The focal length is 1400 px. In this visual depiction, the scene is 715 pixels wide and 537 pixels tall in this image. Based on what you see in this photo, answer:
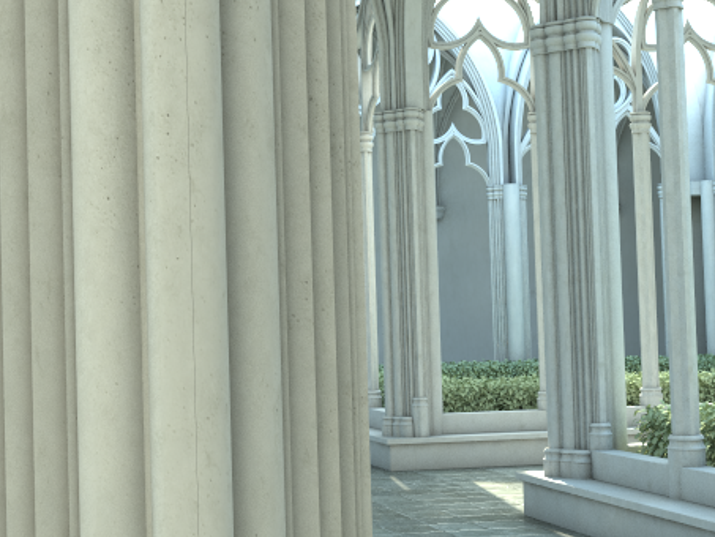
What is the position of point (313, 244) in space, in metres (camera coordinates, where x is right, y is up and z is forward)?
(-0.08, 0.04, 2.36)

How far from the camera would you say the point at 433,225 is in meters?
16.2

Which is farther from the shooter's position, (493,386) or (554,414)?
(493,386)

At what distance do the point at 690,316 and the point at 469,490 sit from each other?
14.0ft

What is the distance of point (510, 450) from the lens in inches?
632

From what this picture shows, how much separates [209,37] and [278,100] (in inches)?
8.6

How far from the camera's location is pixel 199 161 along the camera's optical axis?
6.87 ft

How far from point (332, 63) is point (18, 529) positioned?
948 millimetres

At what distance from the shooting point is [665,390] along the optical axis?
17.4m

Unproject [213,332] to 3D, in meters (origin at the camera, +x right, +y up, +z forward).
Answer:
(-0.22, -0.10, 2.09)

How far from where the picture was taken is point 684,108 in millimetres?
10213

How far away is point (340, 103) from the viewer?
2432 millimetres

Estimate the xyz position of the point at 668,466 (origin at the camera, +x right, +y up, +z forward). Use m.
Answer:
(2.18, -1.40, 10.14)

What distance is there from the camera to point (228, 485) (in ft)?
6.90

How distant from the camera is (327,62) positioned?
2428mm

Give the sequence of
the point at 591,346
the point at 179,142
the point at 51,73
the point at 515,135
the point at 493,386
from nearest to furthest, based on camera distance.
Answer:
1. the point at 179,142
2. the point at 51,73
3. the point at 591,346
4. the point at 493,386
5. the point at 515,135

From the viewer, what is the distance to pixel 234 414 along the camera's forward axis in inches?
85.8

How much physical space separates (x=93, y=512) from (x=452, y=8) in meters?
25.8

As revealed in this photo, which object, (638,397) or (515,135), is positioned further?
(515,135)

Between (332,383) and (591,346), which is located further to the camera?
(591,346)

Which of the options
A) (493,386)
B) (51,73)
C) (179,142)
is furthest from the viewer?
(493,386)

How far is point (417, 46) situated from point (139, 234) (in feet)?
46.6

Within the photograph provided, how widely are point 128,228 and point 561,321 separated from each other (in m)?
9.68
